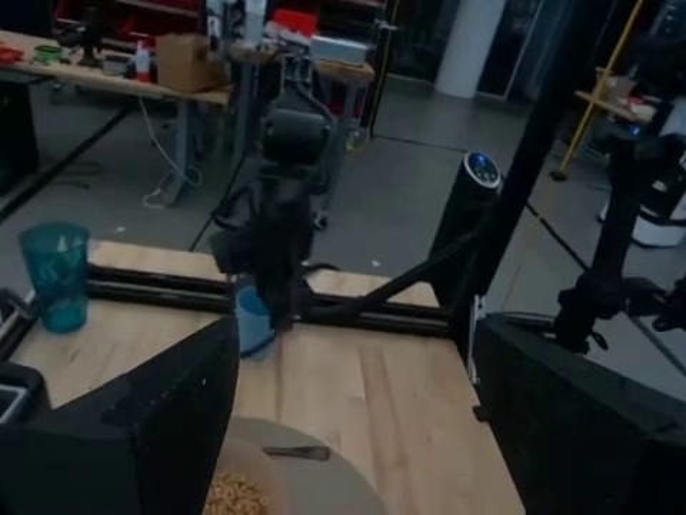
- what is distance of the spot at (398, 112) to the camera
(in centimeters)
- 567.4 centimeters.
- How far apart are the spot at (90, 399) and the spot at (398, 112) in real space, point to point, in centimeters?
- 592.8 centimeters.
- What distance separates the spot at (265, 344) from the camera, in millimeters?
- 724 millimeters.
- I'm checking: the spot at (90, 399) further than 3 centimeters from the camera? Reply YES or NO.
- YES.
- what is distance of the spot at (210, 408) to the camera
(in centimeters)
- 8.5 centimeters.
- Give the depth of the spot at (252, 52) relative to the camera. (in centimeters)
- 233.0 centimeters.
